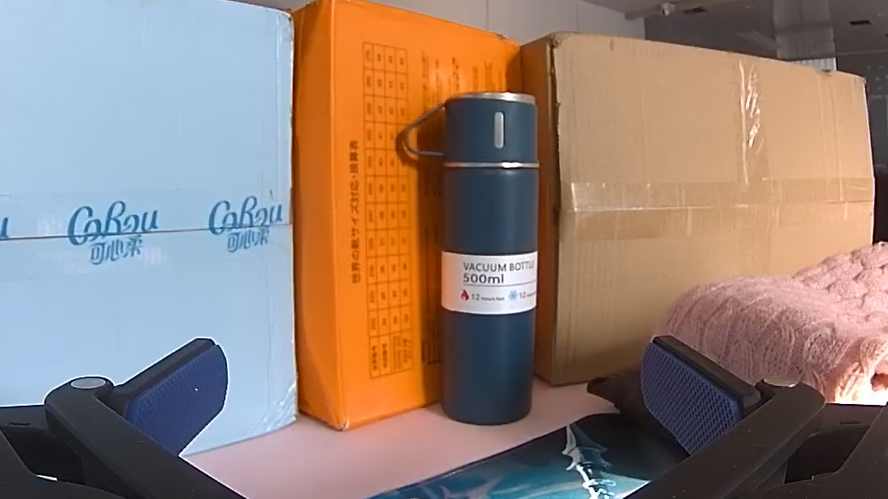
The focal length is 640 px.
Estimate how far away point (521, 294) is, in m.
0.424
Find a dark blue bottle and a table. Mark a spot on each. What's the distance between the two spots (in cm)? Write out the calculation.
Dark blue bottle: at (491, 258), depth ≈ 41.9 cm
Table: at (264, 477), depth ≈ 33.0 cm
Gap in the image plane ≈ 17.9 cm
Depth gap = 41.9 - 33.0 = 8.9 cm
Straight-line distance = sqrt(gap in the image plane^2 + depth gap^2) = sqrt(17.9^2 + 8.9^2) = 20.0 cm
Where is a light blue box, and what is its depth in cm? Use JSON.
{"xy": [7, 199], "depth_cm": 27.0}
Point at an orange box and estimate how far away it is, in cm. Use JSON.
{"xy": [366, 199], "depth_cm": 42.3}
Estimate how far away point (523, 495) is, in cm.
30.9
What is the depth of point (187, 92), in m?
0.354
